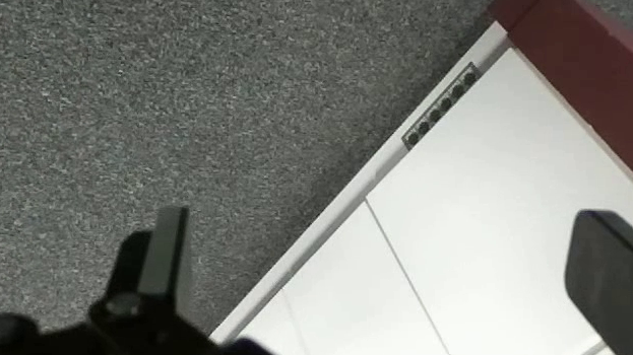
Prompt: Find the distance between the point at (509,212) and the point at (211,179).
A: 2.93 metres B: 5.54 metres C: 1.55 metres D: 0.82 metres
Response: D: 0.82 metres

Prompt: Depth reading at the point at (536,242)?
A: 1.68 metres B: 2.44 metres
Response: A: 1.68 metres

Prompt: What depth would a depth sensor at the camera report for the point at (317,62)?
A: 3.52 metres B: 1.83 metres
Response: B: 1.83 metres

